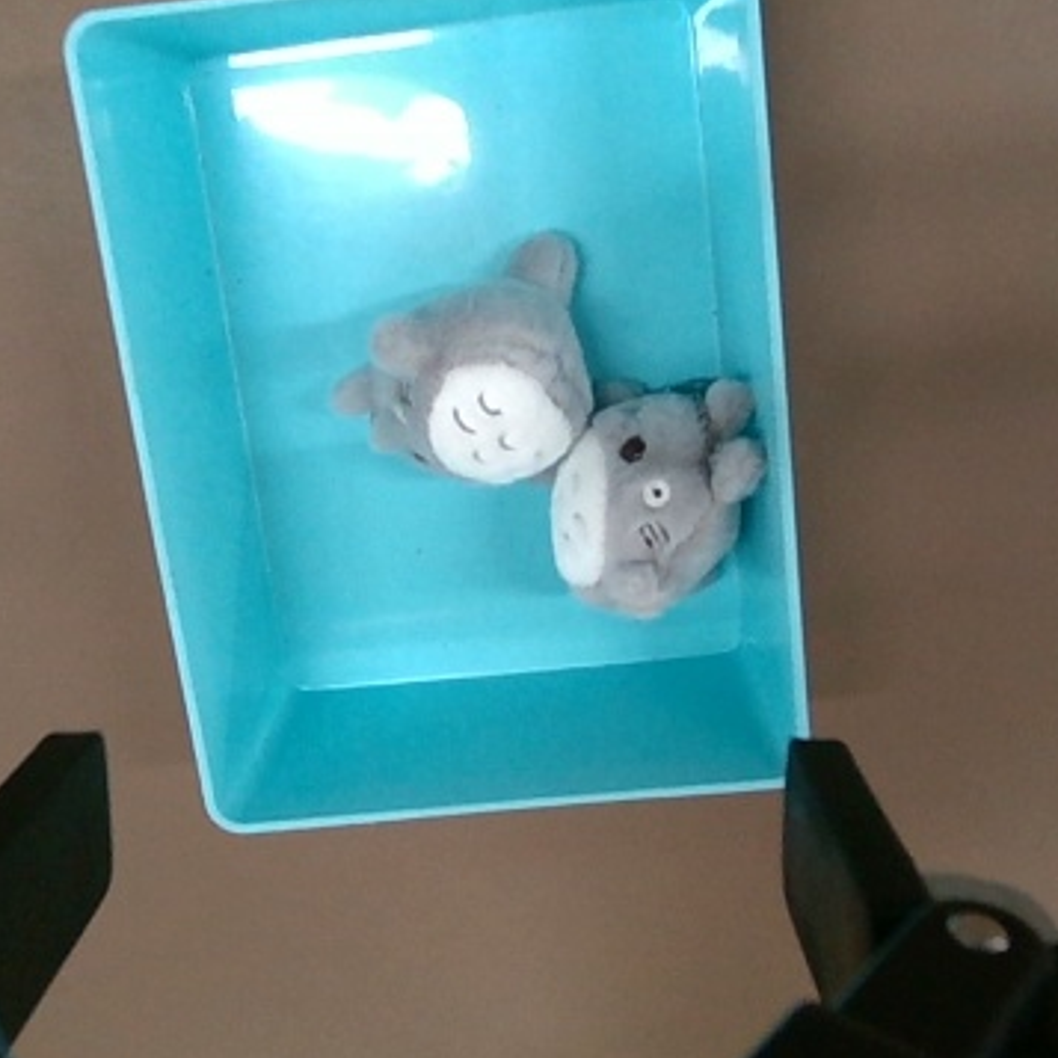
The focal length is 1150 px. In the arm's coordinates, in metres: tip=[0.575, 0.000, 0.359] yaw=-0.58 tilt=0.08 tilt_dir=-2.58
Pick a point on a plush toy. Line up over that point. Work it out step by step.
Plush toy: at (472, 386)
Going straight down, the gripper lands at: (519, 408)
Error right in the picture ≈ -0.017 m
Error up in the picture ≈ 0.010 m
Picture right, in the arm's axes = (cos(yaw), sin(yaw)) = (cos(-0.58), sin(-0.58)) = (0.836, -0.548)
Picture up, in the arm's axes = (-sin(yaw), cos(yaw)) = (0.548, 0.836)
Move = error right × picture right + error up × picture up = -0.017 × (0.836, -0.548) + 0.010 × (0.548, 0.836) = (-0.009, 0.018) m
New position = tip + move = (0.575, 0.000) + (-0.009, 0.018) = (0.566, 0.018) m
Distance to move = √((-0.009)² + 0.018²) = 0.02012 m
Lined up before moving (within 0.02 m)? 0.02012 ≥ 0.02, so no
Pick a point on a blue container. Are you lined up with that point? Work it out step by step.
Blue container: at (315, 158)
Going straight down, the gripper lands at: (519, 408)
Error right in the picture ≈ -0.090 m
Error up in the picture ≈ 0.099 m
Picture right, in the arm's axes = (cos(yaw), sin(yaw)) = (cos(-0.58), sin(-0.58)) = (0.836, -0.548)
Picture up, in the arm's axes = (-sin(yaw), cos(yaw)) = (0.548, 0.836)
Move = error right × picture right + error up × picture up = -0.090 × (0.836, -0.548) + 0.099 × (0.548, 0.836) = (-0.021, 0.132) m
New position = tip + move = (0.575, 0.000) + (-0.021, 0.132) = (0.554, 0.132) m
Distance to move = √((-0.021)² + 0.132²) = 0.134 m
Lined up (within 0.02 m)? 0.134 ≥ 0.02, so no
